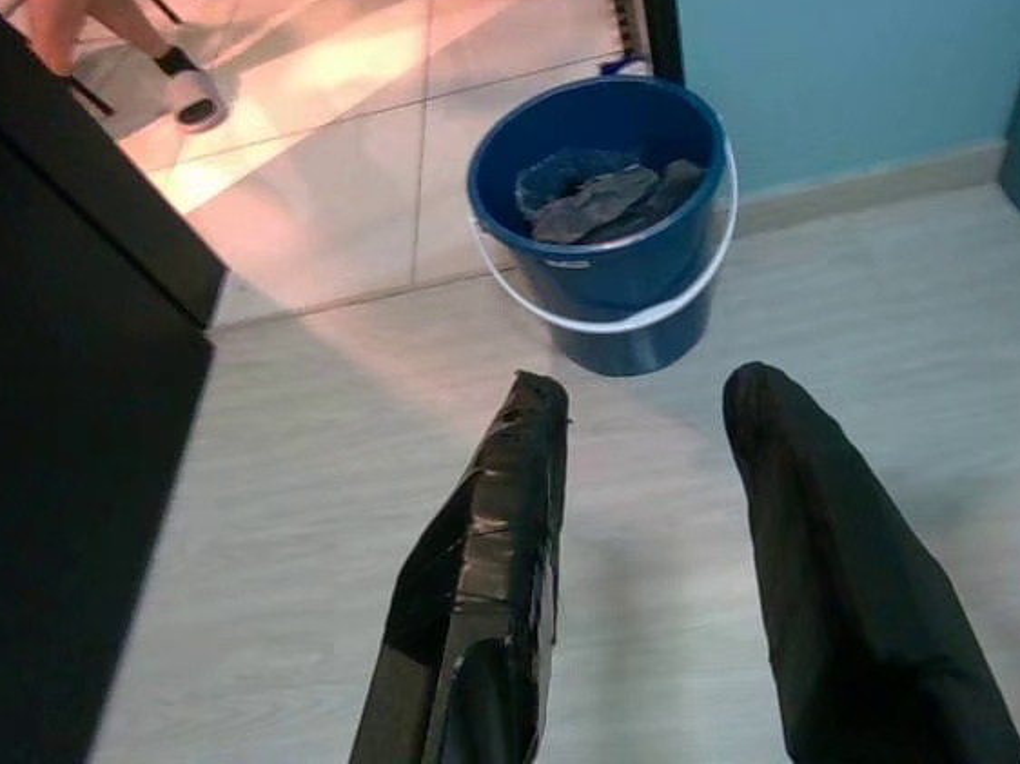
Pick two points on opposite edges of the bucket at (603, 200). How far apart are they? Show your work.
True span ≈ 36.4 cm
Opposite edges: (603, 78), (603, 374)
Span in pixels = 374 − 78 = 296 px
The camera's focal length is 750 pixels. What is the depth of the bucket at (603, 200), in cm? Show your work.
Depth = focal length × true span / span in pixels = 750 × 36.4 / 296 = 92.2 cm
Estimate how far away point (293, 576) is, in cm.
91.2
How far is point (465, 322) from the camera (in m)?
1.093
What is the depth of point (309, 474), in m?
0.992
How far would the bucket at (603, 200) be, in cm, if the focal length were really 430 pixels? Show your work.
Depth = focal length × true span / span in pixels = 430 × 36.4 / 296 = 52.9 cm
